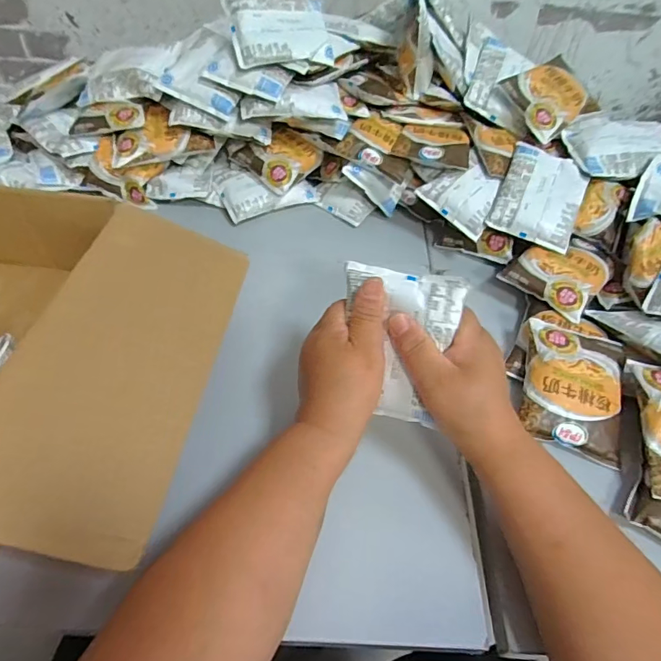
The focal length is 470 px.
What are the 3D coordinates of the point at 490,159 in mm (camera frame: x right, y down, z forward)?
(200, -213, 582)

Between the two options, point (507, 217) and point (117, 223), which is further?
point (507, 217)

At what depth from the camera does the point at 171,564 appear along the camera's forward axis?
278mm

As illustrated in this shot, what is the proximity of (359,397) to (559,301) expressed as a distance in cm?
29.1

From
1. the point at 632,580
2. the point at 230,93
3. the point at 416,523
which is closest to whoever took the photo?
the point at 632,580

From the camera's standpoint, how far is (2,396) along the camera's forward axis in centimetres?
30.9

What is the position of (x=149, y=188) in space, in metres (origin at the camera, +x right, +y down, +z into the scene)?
(-0.244, -0.191, 0.629)

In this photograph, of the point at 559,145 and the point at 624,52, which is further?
the point at 624,52

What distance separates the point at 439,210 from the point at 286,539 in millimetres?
424

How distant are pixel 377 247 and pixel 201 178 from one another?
25.3 centimetres

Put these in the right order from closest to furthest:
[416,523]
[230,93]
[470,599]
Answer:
[470,599] → [416,523] → [230,93]

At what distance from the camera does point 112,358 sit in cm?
35.1

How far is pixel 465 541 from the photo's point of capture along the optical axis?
37.5 cm

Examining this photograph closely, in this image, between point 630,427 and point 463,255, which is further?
point 463,255

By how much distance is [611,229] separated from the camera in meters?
0.552

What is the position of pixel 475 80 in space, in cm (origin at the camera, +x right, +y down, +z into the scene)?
(18.8, -32.3, 60.4)

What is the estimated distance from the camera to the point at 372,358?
35.0 cm

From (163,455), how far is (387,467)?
0.614ft

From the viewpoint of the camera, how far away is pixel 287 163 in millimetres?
616

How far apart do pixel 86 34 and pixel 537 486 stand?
0.909 m

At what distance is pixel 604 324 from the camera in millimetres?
494

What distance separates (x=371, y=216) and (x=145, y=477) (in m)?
0.448

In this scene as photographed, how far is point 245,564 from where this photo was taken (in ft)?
0.923
